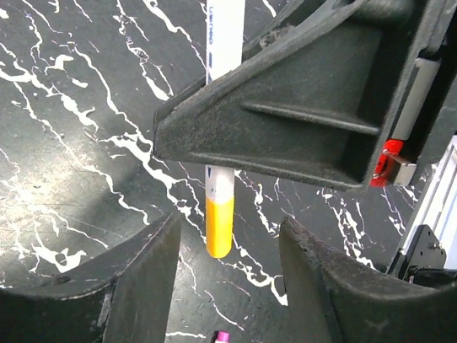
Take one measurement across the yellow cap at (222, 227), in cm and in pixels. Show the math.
Real span ≈ 1.1 cm
Endpoints: (206, 227), (232, 227)
Span in the image = 232 − 206 = 26 px
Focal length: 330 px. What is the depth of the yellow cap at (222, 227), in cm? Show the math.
Depth = focal length × real span / span in the image = 330 × 1.1 / 26 = 14.0 cm
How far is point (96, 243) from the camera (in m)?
0.241
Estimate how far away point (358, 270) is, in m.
0.084
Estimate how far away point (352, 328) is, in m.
0.061
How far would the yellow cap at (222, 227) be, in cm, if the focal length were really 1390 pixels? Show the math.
Depth = focal length × real span / span in the image = 1390 × 1.1 / 26 = 58.8 cm
